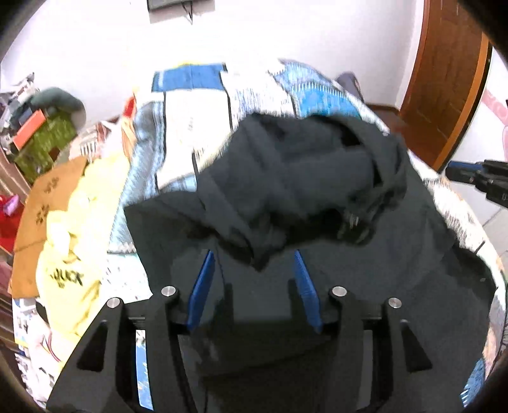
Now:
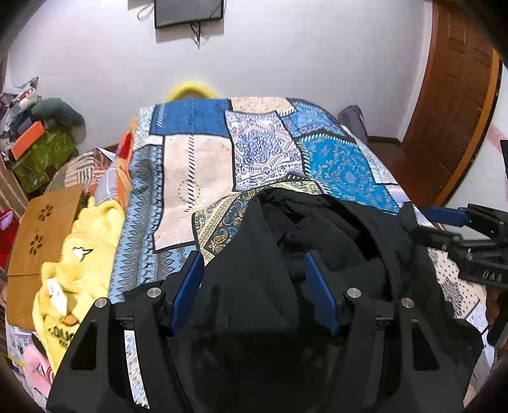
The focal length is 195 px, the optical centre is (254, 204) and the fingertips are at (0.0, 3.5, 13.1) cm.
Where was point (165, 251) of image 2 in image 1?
[167, 186]
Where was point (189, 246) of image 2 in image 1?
[189, 178]
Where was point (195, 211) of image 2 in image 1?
[195, 151]
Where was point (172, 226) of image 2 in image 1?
[173, 164]
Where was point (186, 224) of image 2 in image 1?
[187, 161]
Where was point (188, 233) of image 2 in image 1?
[189, 168]
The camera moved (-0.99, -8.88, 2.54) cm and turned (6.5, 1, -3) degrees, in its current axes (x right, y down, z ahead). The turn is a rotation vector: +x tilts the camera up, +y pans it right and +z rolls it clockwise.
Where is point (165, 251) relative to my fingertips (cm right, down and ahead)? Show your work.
Same point in image 1: (167, 186)
Lens distortion: too large to triangulate
Depth ≈ 31.9 cm
Right of the camera ≈ -16.0 cm
Down from the camera ≈ 8.4 cm
From the fingertips = (right, down, depth) − fingertips = (-16.0, 8.4, 31.9) − (0.0, 3.5, 13.1) = (-16.0, 4.9, 18.8) cm
Between the fingers? no
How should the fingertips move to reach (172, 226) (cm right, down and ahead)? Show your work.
Same point in image 1: (173, 164)
Lens distortion: too large to triangulate
Depth ≈ 34.6 cm
Right of the camera ≈ -15.6 cm
Down from the camera ≈ 4.0 cm
From the fingertips = (right, down, depth) − fingertips = (-15.6, 4.0, 34.6) − (0.0, 3.5, 13.1) = (-15.6, 0.5, 21.5) cm
Between the fingers? no
